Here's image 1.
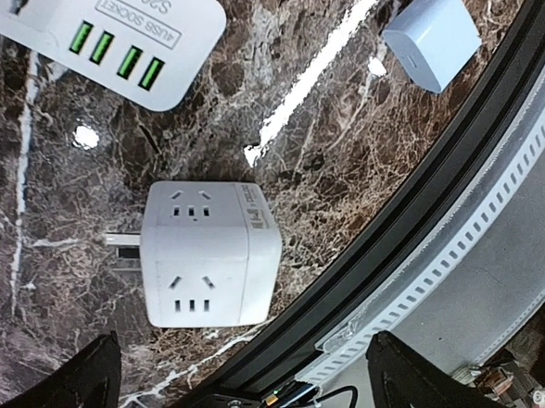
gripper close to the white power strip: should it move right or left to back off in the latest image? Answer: right
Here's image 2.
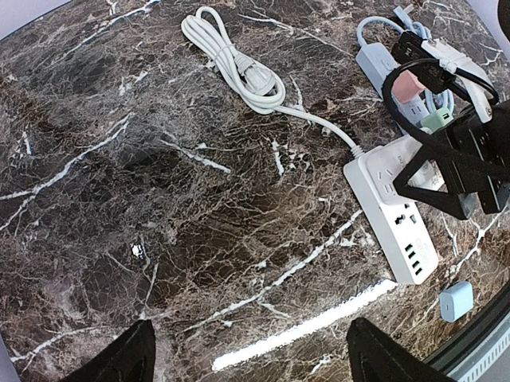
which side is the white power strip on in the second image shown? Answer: right
